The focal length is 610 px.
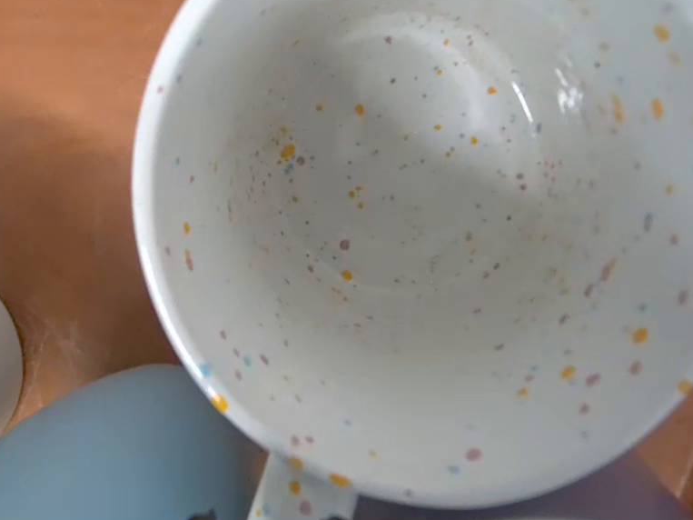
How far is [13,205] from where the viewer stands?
0.192 m

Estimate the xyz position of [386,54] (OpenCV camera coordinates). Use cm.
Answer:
(0.9, -5.0, 15.7)

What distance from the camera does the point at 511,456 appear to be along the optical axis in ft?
0.339

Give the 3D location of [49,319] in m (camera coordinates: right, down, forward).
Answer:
(-0.102, 0.019, 0.200)

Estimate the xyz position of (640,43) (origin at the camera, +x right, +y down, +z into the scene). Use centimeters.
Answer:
(4.3, -3.1, 9.7)

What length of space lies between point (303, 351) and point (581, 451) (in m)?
0.050

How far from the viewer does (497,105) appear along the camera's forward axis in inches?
6.21

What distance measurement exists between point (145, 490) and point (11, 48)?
0.139 metres

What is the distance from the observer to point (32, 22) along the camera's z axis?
0.179 metres

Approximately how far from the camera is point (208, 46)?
9.6cm

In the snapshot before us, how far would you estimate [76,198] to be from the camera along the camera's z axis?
0.626 feet

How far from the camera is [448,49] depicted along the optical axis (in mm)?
154

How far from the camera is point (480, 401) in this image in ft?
0.386

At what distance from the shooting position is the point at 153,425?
5.84 inches
